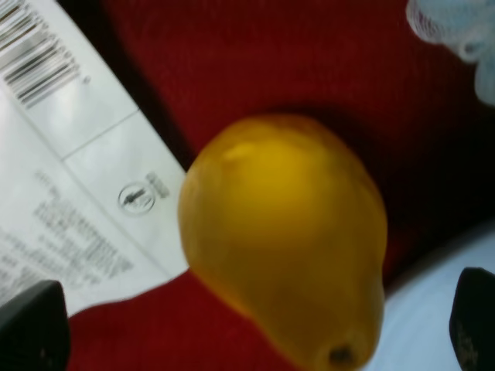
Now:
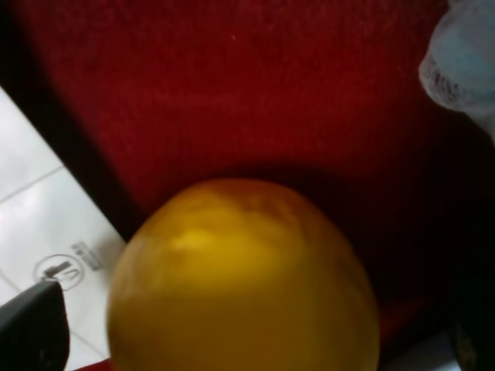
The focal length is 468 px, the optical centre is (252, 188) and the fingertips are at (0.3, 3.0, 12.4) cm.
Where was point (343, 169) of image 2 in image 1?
[355, 105]
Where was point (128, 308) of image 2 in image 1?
[197, 204]
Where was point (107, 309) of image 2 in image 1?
[179, 216]
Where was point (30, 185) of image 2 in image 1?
[114, 126]
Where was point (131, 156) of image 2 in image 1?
[186, 106]
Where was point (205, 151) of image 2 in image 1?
[243, 97]
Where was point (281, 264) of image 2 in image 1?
[308, 162]
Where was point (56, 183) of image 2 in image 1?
[133, 124]
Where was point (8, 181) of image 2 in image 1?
[98, 122]
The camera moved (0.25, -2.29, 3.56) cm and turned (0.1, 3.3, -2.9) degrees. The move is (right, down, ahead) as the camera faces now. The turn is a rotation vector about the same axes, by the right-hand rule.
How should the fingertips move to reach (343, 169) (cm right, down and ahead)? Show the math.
Match in image 1: (355, 105)
Lens distortion: small
Without the rotation = (355, 105) rotated by (-0.1, -3.3, 2.9) degrees = (331, 111)
Parallax in y = 111 - 169 = -58 px
Pixels from centre = 111 - 188 = -77 px
Depth = (focal length * move down - pixels from centre * move ahead) / parallax = (468 * (-2.29) - (-77) * 3.56) / (-58) = (-1071.72 - (-274.12)) / (-58) = -797.6 / (-58) = 13.8 cm
Right of the camera = (x - centre x) * depth / focal length = (343 - 252) * 13.8 / 468 = 2.7 cm
Down from the camera = (y - centre y) * depth / focal length = (169 - 188) * 13.8 / 468 = -0.6 cm
Offset = (right, down, depth) - fingertips = (2.7, -0.6, 13.8) - (0.3, 3.0, 12.4) = (2.4, -3.6, 1.4) cm
Between the fingers? no
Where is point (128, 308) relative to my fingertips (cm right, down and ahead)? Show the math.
Match in image 1: (197, 204)
Lens distortion: small
Without the rotation = (197, 204) rotated by (-0.1, -3.3, 2.9) degrees = (169, 201)
Parallax in y = 201 - 308 = -107 px
Pixels from centre = 201 - 188 = 13 px
Depth = (focal length * move down - pixels from centre * move ahead) / parallax = (468 * (-2.29) - 13 * 3.56) / (-107) = (-1071.72 - 46.28) / (-107) = -1118 / (-107) = 10.4 cm
Right of the camera = (x - centre x) * depth / focal length = (128 - 252) * 10.4 / 468 = -2.8 cm
Down from the camera = (y - centre y) * depth / focal length = (308 - 188) * 10.4 / 468 = 2.7 cm
Offset = (right, down, depth) - fingertips = (-2.8, 2.7, 10.4) - (0.3, 3.0, 12.4) = (-3.1, -0.3, -2.0) cm
Between the fingers? maybe
